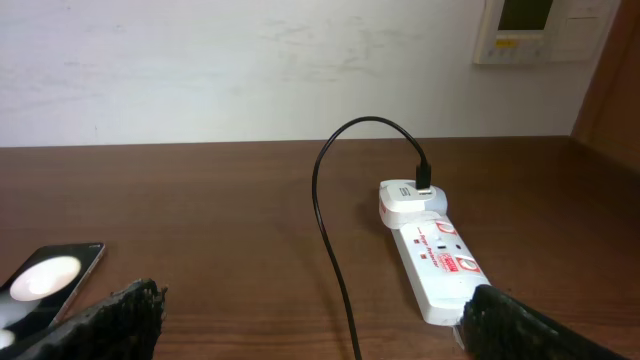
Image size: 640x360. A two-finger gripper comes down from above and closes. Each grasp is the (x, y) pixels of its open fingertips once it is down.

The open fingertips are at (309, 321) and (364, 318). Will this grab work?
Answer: No

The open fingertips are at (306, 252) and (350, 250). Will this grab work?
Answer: Yes

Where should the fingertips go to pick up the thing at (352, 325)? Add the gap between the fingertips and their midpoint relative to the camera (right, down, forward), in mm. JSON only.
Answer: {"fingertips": [[300, 161], [362, 160]], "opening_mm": 67, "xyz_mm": [16, -20, 353]}

